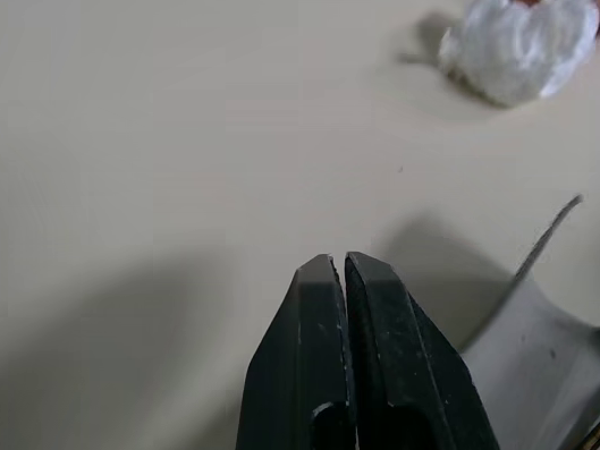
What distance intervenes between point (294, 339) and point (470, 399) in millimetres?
26

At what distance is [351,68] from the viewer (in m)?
0.202

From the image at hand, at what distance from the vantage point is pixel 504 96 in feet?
0.710

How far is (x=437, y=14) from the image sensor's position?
0.775 feet

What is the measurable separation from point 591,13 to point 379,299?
0.200m

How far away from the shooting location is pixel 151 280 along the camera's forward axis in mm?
134

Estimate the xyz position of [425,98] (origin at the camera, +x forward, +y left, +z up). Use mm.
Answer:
(206, -58, 59)

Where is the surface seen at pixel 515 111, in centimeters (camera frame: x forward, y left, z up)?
(21.8, -10.6, 5.6)

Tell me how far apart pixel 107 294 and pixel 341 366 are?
0.297 ft

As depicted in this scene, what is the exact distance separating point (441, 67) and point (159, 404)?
0.631ft

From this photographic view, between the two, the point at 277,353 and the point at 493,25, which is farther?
the point at 493,25

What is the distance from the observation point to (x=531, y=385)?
147 millimetres

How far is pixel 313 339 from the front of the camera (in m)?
0.067

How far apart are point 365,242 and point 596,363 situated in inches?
3.59

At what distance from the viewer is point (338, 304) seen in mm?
75

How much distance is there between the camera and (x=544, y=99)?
228 millimetres

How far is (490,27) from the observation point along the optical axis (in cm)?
20.0

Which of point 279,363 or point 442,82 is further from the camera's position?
point 442,82

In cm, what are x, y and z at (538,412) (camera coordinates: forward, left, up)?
(14.3, -7.7, -6.1)

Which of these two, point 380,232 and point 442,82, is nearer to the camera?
point 380,232

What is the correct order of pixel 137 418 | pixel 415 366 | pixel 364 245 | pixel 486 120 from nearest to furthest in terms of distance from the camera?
1. pixel 415 366
2. pixel 137 418
3. pixel 364 245
4. pixel 486 120

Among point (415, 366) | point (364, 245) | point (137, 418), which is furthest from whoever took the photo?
point (364, 245)

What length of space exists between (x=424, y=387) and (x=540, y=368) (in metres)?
0.114
